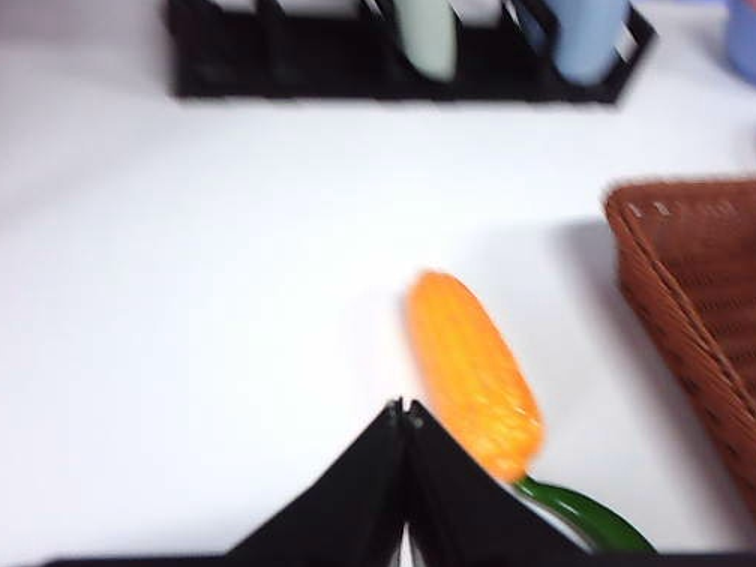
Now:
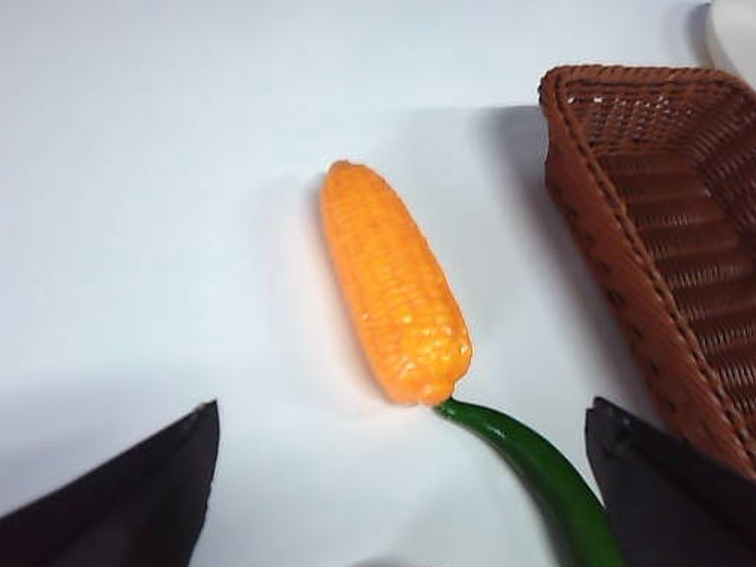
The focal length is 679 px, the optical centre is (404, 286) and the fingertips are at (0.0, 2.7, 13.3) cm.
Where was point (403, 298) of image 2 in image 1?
[479, 382]
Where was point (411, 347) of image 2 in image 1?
[485, 425]
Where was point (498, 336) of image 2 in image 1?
[575, 421]
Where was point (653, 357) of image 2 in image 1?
[729, 440]
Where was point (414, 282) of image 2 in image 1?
[489, 369]
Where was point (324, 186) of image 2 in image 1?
[411, 292]
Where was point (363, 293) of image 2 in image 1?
[444, 379]
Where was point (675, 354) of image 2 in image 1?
[747, 434]
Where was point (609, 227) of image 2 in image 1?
[677, 319]
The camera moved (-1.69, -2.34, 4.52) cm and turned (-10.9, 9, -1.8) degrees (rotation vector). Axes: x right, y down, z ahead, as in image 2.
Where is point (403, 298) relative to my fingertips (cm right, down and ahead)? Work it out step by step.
Same point in image 1: (479, 382)
Lens distortion: small
Without the rotation = (479, 382) rotated by (10.9, -9, 1.8) degrees = (371, 252)
Parallax in y = 252 − 298 = -46 px
Pixels from centre = 252 − 286 = -34 px
Depth = (focal length × move down − pixels from centre × move ahead) / parallax = (679 × (-2.34) − (-34) × 4.52) / (-46) = (-1588.86 − (-153.68)) / (-46) = -1435.18 / (-46) = 31.2 cm
Right of the camera = (x − centre x) × depth / focal length = (403 − 404) × 31.2 / 679 = 0.0 cm
Down from the camera = (y − centre y) × depth / focal length = (298 − 286) × 31.2 / 679 = 0.6 cm
Offset = (right, down, depth) − fingertips = (0.0, 0.6, 31.2) − (0.0, 2.7, 13.3) = (0.0, -2.1, 17.9) cm
Would closing now pinch that exact spot? no
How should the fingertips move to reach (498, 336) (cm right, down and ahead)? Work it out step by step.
Same point in image 1: (575, 421)
Lens distortion: small
Without the rotation = (575, 421) rotated by (10.9, -9, 1.8) degrees = (460, 292)
Parallax in y = 292 − 336 = -44 px
Pixels from centre = 292 − 286 = 6 px
Depth = (focal length × move down − pixels from centre × move ahead) / parallax = (679 × (-2.34) − 6 × 4.52) / (-44) = (-1588.86 − 27.12) / (-44) = -1615.98 / (-44) = 36.7 cm
Right of the camera = (x − centre x) × depth / focal length = (498 − 404) × 36.7 / 679 = 5.1 cm
Down from the camera = (y − centre y) × depth / focal length = (336 − 286) × 36.7 / 679 = 2.7 cm
Offset = (right, down, depth) − fingertips = (5.1, 2.7, 36.7) − (0.0, 2.7, 13.3) = (5.1, 0.0, 23.4) cm
Would closing now pinch that exact spot? no
